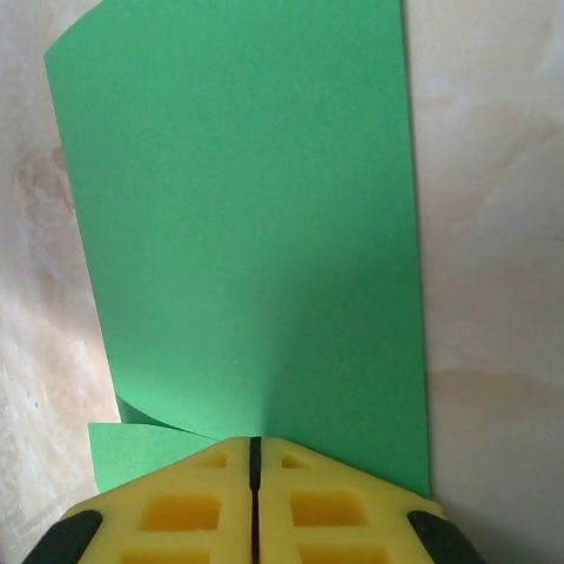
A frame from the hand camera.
Operator: Could you work out the full three-part move from my fingertips to the green paper sheet located at x=242, y=213? I need it in cm. Number only. Count right and up and forward as positive.
Robot: -0.3, 4.7, 1.6
